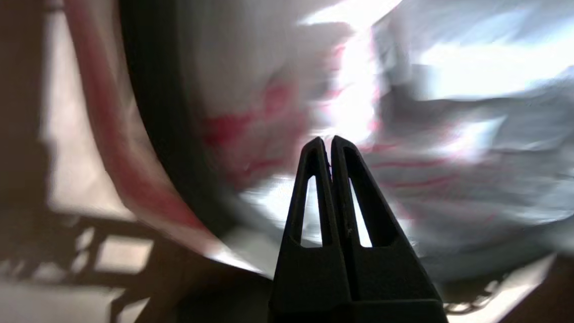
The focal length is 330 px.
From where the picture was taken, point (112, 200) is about 18.4 inches away.
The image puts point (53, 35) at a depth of 13.5 inches.
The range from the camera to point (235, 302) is 21.4 inches.
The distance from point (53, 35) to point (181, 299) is 17.2 inches.
